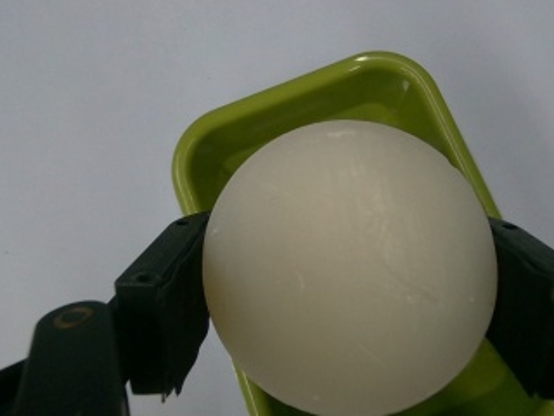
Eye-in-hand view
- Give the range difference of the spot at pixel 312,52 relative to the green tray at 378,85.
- I'd say 3.5 cm.
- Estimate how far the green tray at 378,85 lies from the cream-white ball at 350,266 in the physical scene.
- Looks like 8.4 cm.
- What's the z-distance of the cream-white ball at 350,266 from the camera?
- Depth: 7.0 cm.
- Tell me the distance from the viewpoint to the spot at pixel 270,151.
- Maybe 7.9 cm.
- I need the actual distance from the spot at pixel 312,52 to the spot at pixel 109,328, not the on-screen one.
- It comes to 14.2 cm.
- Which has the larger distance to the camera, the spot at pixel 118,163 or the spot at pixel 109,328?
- The farther one is the spot at pixel 118,163.
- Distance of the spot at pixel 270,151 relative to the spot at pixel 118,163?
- It comes to 11.2 cm.
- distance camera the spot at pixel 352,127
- About 7.6 cm from the camera.
